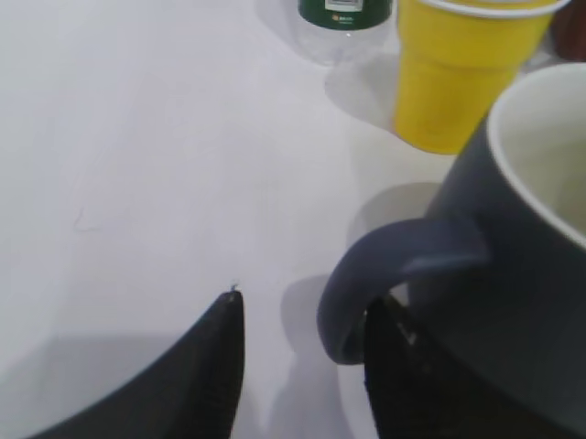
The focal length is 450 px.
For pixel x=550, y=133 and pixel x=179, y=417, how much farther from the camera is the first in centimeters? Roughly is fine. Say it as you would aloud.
seven centimetres

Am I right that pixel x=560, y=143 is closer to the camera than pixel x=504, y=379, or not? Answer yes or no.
no

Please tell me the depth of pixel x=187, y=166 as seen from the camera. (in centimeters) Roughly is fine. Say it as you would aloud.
twenty-two centimetres

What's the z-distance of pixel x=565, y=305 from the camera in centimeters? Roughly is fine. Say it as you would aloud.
nine centimetres

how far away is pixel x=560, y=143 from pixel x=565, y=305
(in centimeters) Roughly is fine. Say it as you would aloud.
seven centimetres

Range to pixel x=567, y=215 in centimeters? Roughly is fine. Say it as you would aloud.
sixteen centimetres

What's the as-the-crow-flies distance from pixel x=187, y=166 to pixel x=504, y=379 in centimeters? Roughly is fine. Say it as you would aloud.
sixteen centimetres

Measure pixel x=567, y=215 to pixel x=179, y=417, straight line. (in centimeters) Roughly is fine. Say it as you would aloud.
fifteen centimetres

